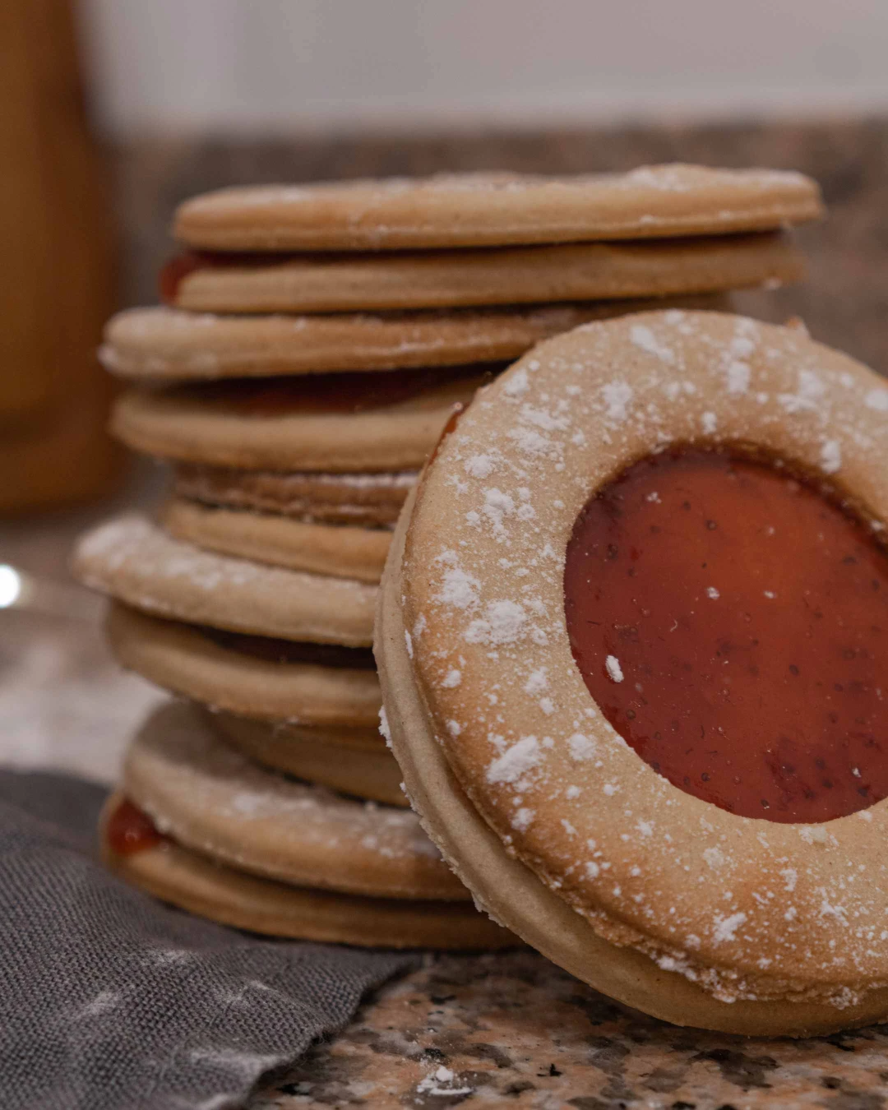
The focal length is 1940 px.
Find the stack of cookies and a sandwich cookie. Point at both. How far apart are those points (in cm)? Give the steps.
Stack of cookies: at (326, 487), depth ≈ 21.4 cm
Sandwich cookie: at (493, 209), depth ≈ 20.0 cm
Difference in the image plane ≈ 3.3 cm
Depth difference = 21.4 - 20.0 = 1.4 cm
Straight-line distance = √(difference in the image plane² + depth difference²) = √(3.3² + 1.4²) = 3.6 cm
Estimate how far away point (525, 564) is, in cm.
18.9
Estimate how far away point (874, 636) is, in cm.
19.9
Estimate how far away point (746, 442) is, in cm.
20.4
